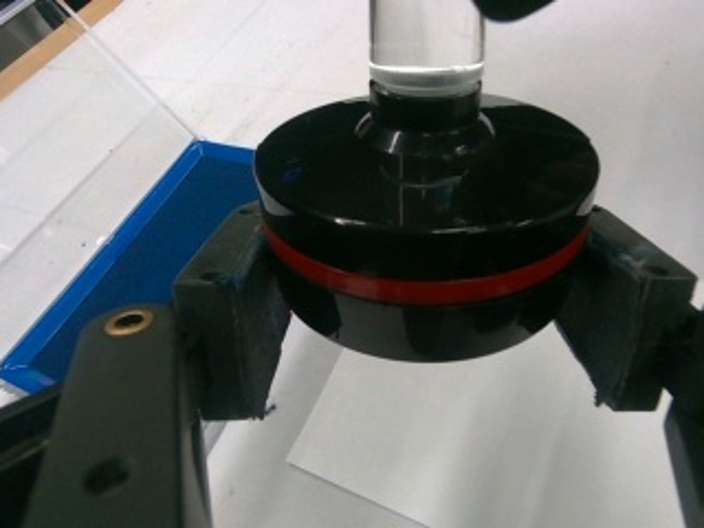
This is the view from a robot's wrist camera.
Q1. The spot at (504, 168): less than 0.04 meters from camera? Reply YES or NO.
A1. NO

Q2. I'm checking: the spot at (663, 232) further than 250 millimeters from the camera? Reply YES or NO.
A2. NO

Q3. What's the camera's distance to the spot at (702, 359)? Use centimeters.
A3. 5.9 centimeters

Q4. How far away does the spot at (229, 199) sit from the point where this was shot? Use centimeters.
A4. 22.0 centimeters

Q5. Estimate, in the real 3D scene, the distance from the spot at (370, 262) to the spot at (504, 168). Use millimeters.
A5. 24 millimeters

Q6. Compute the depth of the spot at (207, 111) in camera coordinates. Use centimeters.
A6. 29.4 centimeters

